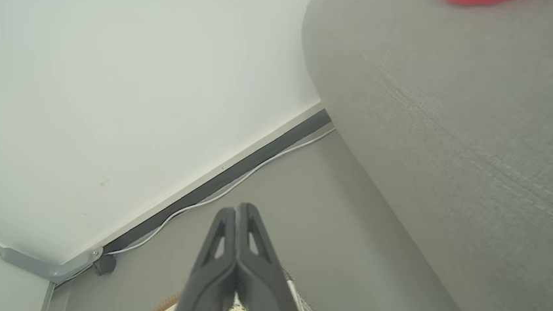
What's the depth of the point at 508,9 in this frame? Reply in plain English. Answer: Around 0.243 meters.
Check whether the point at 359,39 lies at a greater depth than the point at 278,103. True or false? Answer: False.
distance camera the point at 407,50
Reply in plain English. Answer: 0.295 meters.
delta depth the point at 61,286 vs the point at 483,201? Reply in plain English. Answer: The point at 61,286 is 0.706 meters farther back.
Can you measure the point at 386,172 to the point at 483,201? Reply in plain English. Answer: Just about 0.141 meters.
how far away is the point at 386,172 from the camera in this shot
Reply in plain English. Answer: Maybe 0.352 meters.
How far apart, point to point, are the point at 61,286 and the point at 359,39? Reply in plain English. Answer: That's roughly 1.093 meters.
